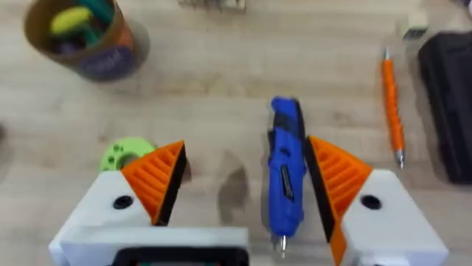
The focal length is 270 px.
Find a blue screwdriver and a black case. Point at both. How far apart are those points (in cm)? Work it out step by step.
Blue screwdriver: at (287, 169), depth ≈ 36.7 cm
Black case: at (445, 55), depth ≈ 39.6 cm
Difference across the image ≈ 28.8 cm
Depth difference = 39.6 - 36.7 = 2.9 cm
Distance = √(difference across the image² + depth difference²) = √(28.8² + 2.9²) = 28.9 cm
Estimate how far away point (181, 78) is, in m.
0.462
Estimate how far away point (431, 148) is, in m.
0.411
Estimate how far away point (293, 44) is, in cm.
47.7
